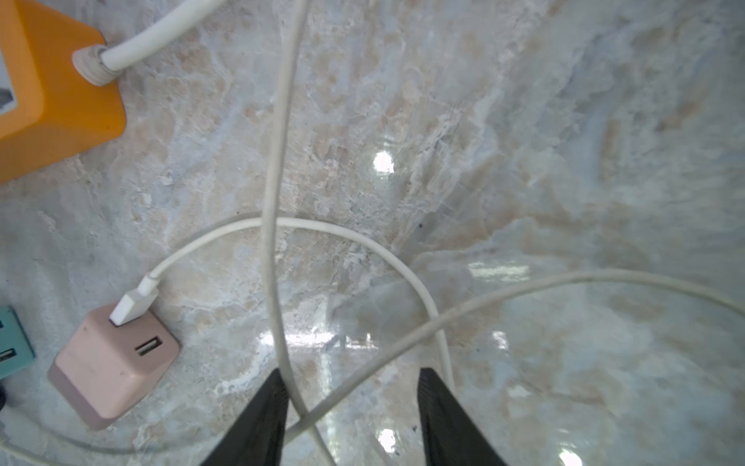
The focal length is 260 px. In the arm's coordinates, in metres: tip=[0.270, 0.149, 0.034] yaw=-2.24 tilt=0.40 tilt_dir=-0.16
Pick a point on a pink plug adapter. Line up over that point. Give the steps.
Pink plug adapter: pixel (110, 366)
Spot straight below the gripper: (369, 344)
Gap right in the image ~ -0.118 m
Gap up in the image ~ -0.010 m
Image right, in the arm's axes = (cos(yaw), sin(yaw)) = (cos(-2.24), sin(-2.24)) = (-0.620, -0.784)
Image up, in the arm's axes = (-sin(yaw), cos(yaw)) = (0.784, -0.620)
Move = gap right * image right + gap up * image up = -0.118 * (-0.620, -0.784) + (-0.010) * (0.784, -0.620) = (0.065, 0.099) m
New position = tip + move = (0.270, 0.149) + (0.065, 0.099) = (0.335, 0.248) m
Length of the move = sqrt(0.065**2 + 0.099**2) = 0.118 m
Lined up before moving (within 0.02 m)? 0.118 >= 0.02, so no
